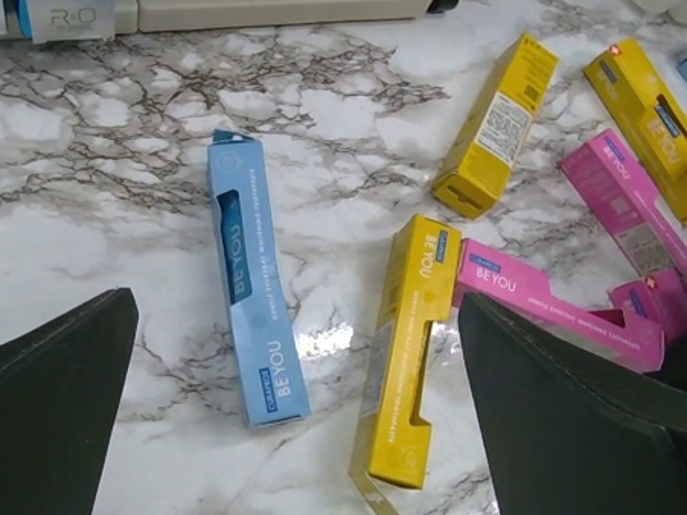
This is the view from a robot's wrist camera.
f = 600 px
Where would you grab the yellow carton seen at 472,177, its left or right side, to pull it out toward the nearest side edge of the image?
right
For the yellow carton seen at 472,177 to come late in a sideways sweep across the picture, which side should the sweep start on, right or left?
left
